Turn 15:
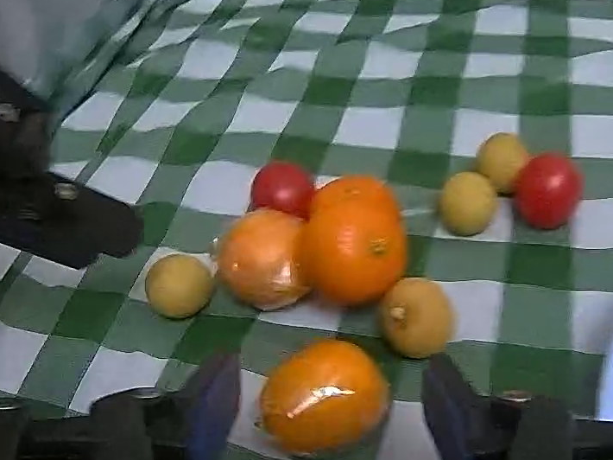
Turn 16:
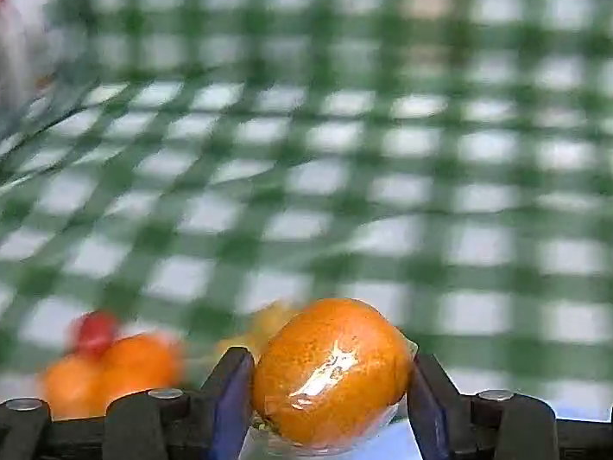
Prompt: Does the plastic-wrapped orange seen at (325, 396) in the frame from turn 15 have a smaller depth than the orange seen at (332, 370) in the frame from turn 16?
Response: no

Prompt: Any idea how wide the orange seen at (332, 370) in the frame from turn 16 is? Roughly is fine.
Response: 3 cm

